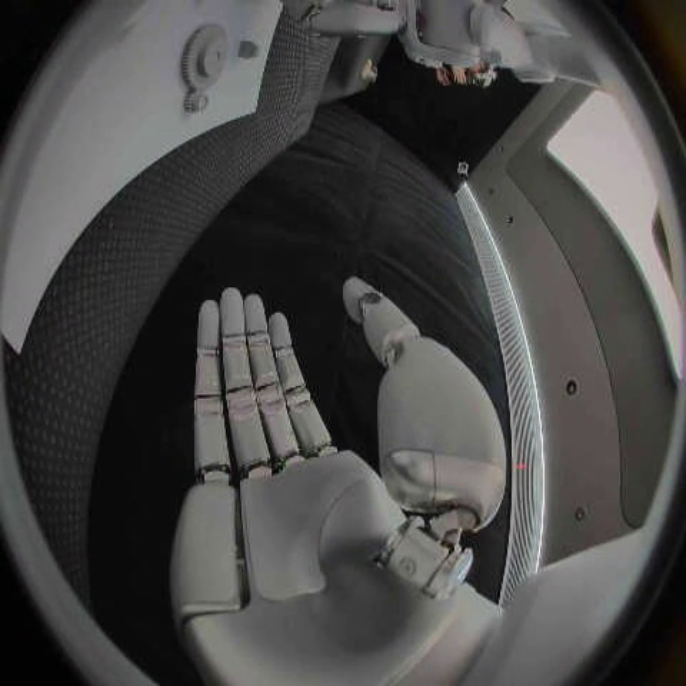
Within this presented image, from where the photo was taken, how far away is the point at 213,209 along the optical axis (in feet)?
0.866

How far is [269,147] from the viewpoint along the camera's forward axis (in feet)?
1.160

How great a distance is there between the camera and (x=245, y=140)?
24.9 cm

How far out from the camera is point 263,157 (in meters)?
0.353

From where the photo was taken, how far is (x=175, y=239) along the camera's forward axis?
19.5 centimetres

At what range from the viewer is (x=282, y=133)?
0.375 m
